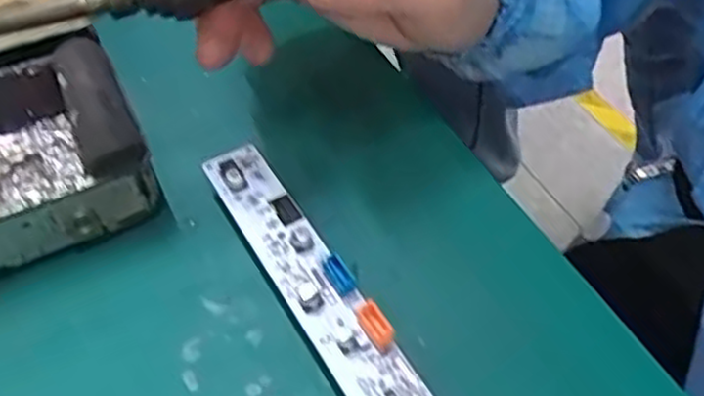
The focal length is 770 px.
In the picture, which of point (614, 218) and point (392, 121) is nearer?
point (392, 121)

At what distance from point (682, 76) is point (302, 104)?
2.370 ft

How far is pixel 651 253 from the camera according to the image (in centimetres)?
42.6

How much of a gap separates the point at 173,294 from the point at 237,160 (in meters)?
0.055

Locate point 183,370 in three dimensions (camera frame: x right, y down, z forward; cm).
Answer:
(-5.3, 5.4, 25.1)

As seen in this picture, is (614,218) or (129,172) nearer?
(129,172)

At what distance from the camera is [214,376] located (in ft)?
0.819

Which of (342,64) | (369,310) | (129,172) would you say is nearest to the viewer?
(369,310)

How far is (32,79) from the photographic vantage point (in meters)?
0.315

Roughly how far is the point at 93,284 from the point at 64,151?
2.54 inches

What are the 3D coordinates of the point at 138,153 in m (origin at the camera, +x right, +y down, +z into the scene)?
(-0.073, -0.016, 0.273)

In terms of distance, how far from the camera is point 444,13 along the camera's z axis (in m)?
0.280

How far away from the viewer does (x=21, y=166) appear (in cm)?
29.4

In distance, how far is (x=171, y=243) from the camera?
287mm

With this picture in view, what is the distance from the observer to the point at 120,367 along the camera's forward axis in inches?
9.94

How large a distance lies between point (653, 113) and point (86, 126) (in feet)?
2.653

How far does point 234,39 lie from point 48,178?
0.090 metres

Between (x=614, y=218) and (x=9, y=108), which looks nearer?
(x=9, y=108)

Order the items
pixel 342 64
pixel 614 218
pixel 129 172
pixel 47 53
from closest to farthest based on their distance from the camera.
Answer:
pixel 129 172 → pixel 47 53 → pixel 342 64 → pixel 614 218

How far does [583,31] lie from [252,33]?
0.484ft

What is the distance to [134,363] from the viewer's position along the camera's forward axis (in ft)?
0.830

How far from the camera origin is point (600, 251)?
447mm

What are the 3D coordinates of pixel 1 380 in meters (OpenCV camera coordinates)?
(-0.109, 0.057, 0.253)
